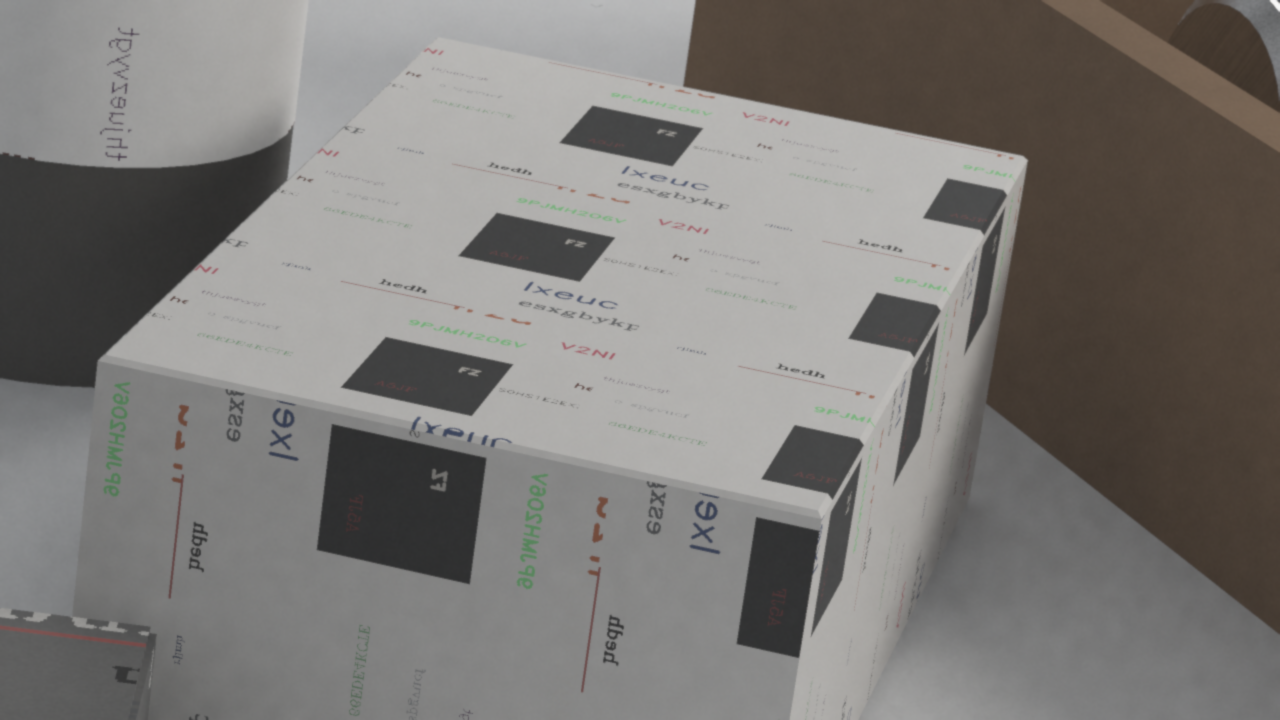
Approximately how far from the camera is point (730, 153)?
2.599 ft

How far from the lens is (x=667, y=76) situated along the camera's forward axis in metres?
1.033

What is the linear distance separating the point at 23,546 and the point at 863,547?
0.465 feet

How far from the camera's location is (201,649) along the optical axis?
2.248 ft

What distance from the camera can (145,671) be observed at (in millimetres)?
667

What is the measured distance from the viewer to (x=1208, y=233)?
2.664 ft

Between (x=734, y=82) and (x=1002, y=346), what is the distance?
0.111 m

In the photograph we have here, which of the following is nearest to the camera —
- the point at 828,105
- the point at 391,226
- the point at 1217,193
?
the point at 391,226

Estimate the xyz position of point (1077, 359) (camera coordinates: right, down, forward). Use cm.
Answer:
(7.6, 0.0, 85.1)

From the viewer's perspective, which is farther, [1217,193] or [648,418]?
[1217,193]

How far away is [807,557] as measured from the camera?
659mm

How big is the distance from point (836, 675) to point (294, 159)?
0.907ft

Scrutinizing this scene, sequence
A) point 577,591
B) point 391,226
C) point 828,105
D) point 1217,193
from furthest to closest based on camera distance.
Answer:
point 828,105
point 1217,193
point 391,226
point 577,591

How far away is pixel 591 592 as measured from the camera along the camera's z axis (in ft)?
2.192

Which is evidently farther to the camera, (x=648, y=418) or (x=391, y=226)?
(x=391, y=226)

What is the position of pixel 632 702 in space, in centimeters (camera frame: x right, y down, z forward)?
(-0.1, 4.7, 67.2)

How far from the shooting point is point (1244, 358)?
0.804 metres

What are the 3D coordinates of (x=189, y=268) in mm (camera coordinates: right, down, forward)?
(-77, -16, 829)

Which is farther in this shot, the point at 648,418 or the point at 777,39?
the point at 777,39

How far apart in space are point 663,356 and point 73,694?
10.3 cm

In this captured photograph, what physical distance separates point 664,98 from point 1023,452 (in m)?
0.098

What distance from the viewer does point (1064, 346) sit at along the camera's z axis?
85.4 cm

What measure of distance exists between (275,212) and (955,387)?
116mm
